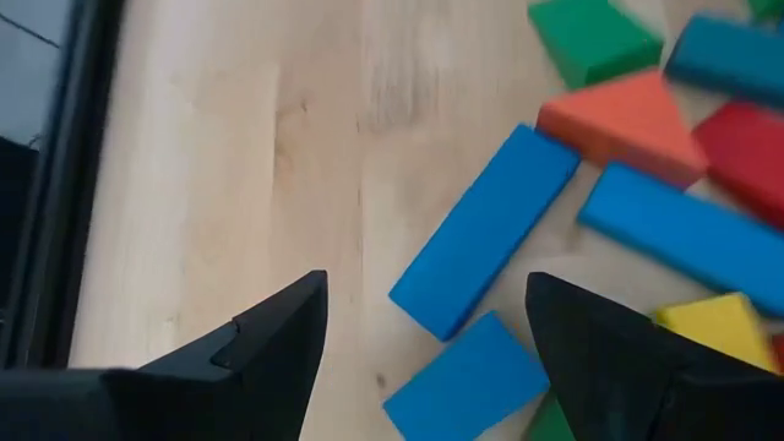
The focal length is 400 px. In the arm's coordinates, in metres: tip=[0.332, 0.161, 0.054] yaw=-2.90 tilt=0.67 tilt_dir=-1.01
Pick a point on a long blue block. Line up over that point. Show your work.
Long blue block: pixel (484, 230)
Where the gripper would land: (450, 306)
Offset right in the picture ≈ 0.014 m
Offset up in the picture ≈ 0.029 m
Picture right, in the arm's axes = (cos(yaw), sin(yaw)) = (cos(-2.90), sin(-2.90)) = (-0.971, -0.239)
Picture up, in the arm's axes = (-sin(yaw), cos(yaw)) = (0.239, -0.971)
Move = offset right * picture right + offset up * picture up = 0.014 * (-0.971, -0.239) + 0.029 * (0.239, -0.971) = (-0.007, -0.032) m
Goal = tip + move = (0.332, 0.161) + (-0.007, -0.032) = (0.325, 0.129) m
Length of the move = sqrt((-0.007)^2 + (-0.032)^2) = 0.033 m
Already lined up (within 0.02 m)? 0.033 >= 0.02, so no
